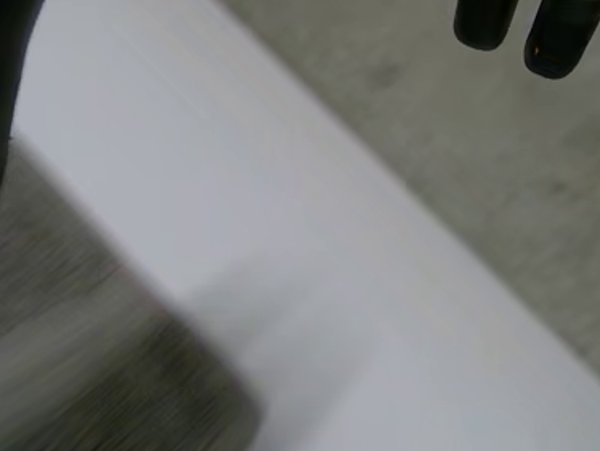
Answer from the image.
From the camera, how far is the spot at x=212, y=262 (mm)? ~380mm
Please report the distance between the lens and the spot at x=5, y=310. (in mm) ~270mm
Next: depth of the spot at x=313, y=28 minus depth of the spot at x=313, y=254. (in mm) ~219mm
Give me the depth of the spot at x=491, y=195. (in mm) ~634mm
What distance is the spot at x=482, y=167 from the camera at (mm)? ~631mm
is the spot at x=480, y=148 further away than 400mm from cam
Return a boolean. true
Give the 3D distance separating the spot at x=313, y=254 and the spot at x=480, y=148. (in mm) ~262mm
